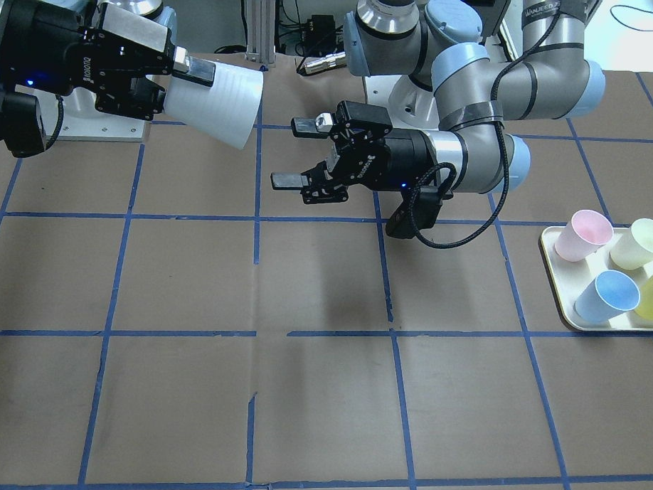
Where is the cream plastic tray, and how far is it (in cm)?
(596, 292), 84.7 cm
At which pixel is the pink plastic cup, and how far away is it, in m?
(587, 231), 0.938 m
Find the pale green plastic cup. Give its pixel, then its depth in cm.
(646, 240), 92.4 cm
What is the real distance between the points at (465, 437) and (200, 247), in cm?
56.1
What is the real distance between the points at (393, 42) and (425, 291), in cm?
46.2
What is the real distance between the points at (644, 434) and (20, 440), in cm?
97.9
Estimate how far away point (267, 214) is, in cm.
97.7
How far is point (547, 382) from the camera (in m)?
0.831
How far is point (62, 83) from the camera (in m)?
0.439
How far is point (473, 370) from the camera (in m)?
0.837
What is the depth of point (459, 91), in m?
0.628
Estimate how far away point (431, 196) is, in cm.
53.4
